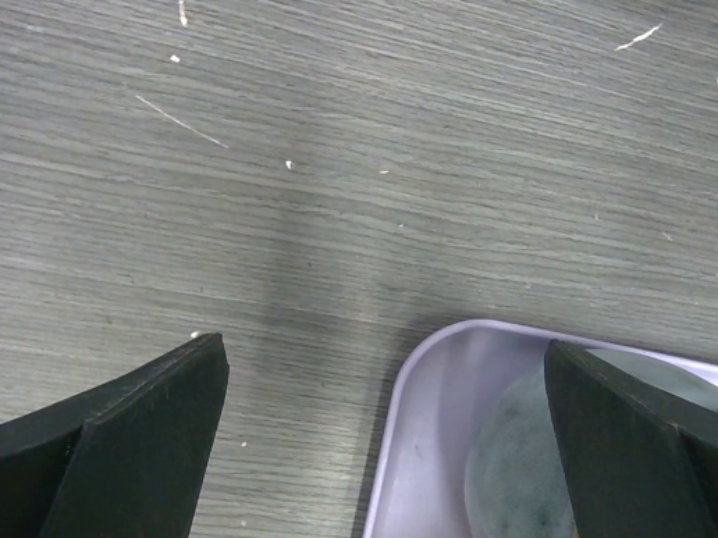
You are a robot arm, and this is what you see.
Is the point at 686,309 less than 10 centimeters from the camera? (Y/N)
N
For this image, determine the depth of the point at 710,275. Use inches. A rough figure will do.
9 inches or so.
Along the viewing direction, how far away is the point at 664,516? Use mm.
Close to 81 millimeters.
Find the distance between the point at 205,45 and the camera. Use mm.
Roughly 208 millimeters.
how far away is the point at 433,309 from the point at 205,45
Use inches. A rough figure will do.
Around 5 inches.
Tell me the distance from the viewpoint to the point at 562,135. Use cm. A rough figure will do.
I'd say 22 centimeters.
